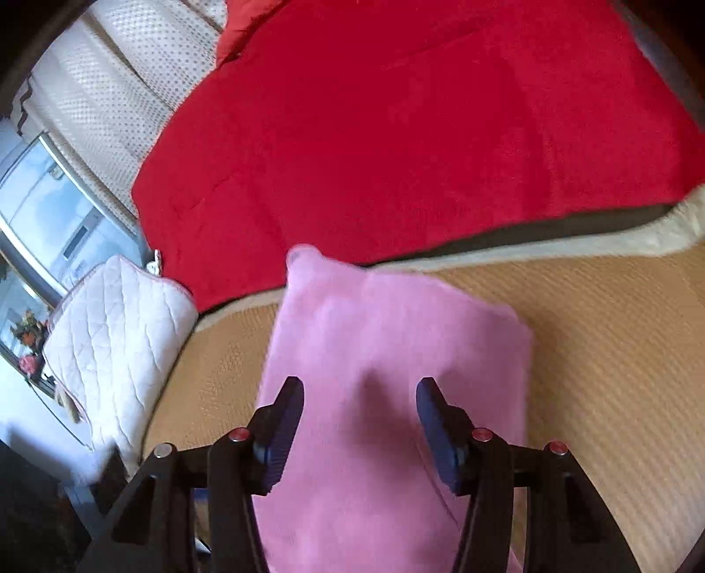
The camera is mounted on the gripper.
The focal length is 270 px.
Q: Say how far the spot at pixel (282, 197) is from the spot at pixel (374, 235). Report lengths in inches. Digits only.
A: 6.7
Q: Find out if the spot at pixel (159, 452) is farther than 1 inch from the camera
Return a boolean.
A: True
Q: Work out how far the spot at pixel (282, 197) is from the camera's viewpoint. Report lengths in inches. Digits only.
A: 15.8
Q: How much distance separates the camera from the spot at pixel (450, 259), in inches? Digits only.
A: 11.8
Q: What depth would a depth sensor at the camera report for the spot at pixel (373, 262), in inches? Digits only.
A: 14.7
